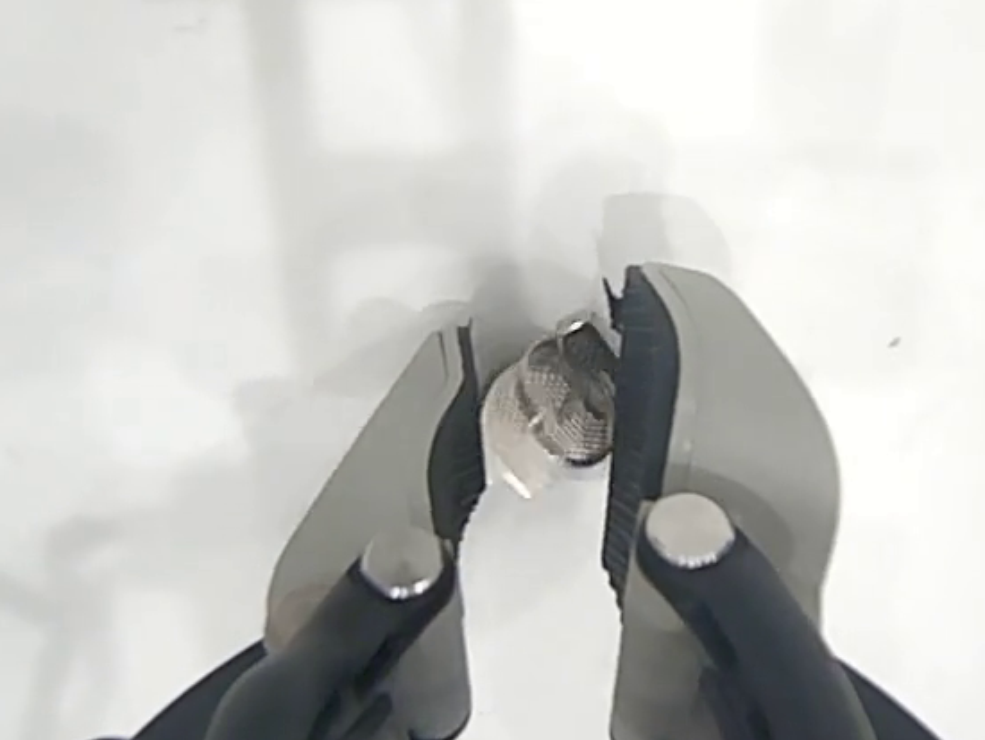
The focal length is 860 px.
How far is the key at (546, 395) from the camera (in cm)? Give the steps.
Real size ≈ 1.9 cm
Opposite edges: (526, 353), (582, 469)
Size in the image = √((582 − 526)² + (469 − 353)²) = 129 px
Depth = focal length × real size / size in the image = 860 × 1.9 / 129 = 12.7 cm
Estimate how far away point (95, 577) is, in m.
0.153
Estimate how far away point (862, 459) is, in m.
0.153
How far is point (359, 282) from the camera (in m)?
0.129
